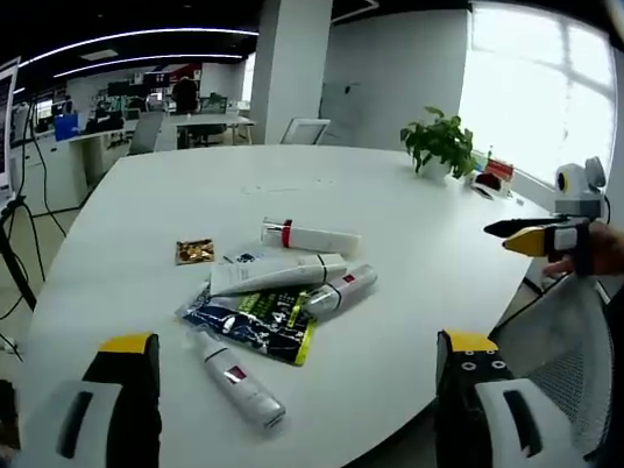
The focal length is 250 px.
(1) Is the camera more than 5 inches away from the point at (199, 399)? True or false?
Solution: True
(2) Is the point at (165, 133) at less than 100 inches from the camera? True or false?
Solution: True
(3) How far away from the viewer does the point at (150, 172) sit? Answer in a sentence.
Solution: The image puts the point at (150, 172) at a depth of 26.3 inches.
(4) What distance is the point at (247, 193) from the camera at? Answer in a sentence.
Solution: The camera is separated from the point at (247, 193) by 23.8 inches.
